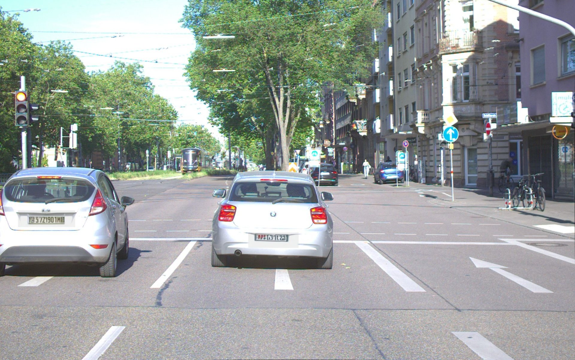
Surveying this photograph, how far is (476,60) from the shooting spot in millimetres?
58140

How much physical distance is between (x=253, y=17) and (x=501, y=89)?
20011mm

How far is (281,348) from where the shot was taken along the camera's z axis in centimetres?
862

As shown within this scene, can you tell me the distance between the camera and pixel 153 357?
816cm

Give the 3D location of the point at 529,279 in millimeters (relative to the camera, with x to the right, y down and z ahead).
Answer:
(3400, 1432, 14329)

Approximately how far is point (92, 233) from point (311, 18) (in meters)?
67.0

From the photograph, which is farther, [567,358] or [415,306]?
[415,306]

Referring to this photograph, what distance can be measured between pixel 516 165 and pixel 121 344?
141 feet

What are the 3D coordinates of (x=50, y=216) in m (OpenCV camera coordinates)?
(-3.00, 0.51, 13.11)

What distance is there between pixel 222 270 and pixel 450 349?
6532 millimetres

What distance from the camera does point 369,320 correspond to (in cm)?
1044

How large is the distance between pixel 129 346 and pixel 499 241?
13670 millimetres

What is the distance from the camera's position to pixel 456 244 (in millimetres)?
20275

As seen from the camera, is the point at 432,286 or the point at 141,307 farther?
the point at 432,286

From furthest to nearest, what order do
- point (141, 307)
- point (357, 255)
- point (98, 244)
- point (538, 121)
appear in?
point (538, 121), point (357, 255), point (98, 244), point (141, 307)

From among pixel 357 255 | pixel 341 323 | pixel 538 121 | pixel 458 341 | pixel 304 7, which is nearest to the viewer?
pixel 458 341

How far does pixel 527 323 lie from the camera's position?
10313 mm

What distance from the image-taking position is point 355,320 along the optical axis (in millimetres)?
10395

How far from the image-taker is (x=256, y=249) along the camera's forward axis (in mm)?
14326

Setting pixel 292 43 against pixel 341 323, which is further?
pixel 292 43

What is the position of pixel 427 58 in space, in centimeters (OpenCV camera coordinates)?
(1003, -824, 7270)

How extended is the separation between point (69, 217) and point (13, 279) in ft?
3.64

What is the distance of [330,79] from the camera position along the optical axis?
74.1 m
